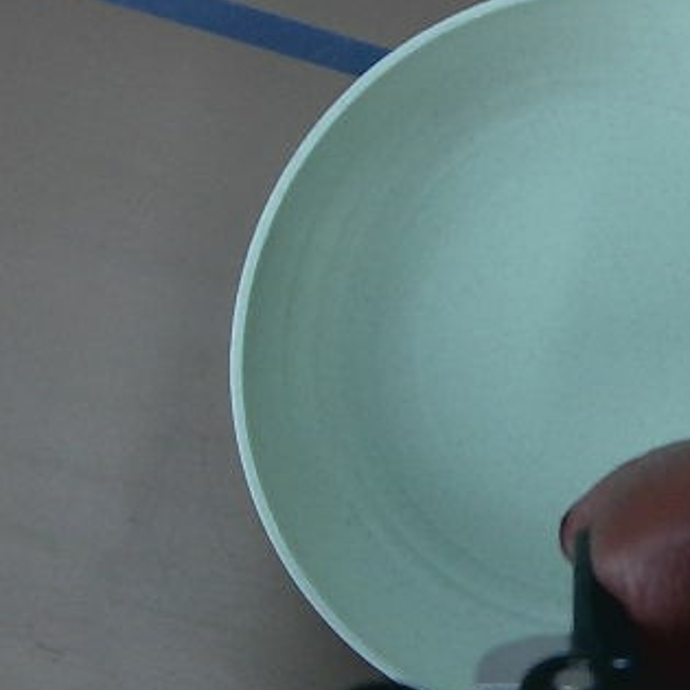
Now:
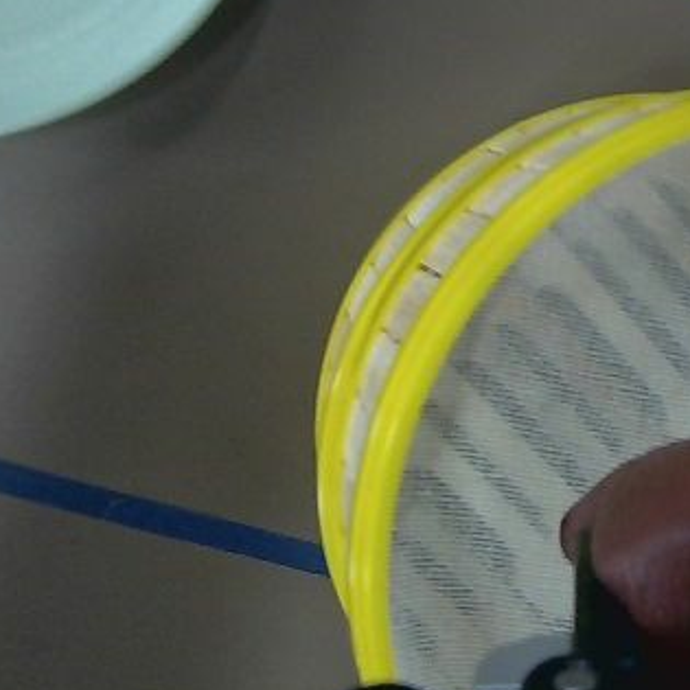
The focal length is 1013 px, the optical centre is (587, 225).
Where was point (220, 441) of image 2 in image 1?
out of view
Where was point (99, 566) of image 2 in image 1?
out of view
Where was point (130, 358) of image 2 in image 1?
out of view
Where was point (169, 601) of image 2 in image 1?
out of view
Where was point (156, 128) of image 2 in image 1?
out of view
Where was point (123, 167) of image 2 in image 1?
out of view
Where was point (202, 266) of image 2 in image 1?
out of view
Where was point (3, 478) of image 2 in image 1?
out of view
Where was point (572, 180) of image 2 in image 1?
out of view
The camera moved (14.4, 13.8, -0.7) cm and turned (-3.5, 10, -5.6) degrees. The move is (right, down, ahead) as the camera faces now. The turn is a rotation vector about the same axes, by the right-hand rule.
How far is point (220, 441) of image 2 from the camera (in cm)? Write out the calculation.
Match in image 1: out of view, so can't triangulate
Depth by eye: about 33.0 cm
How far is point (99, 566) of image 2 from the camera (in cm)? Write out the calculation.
Match in image 1: out of view, so can't triangulate
Depth by eye: about 32.3 cm
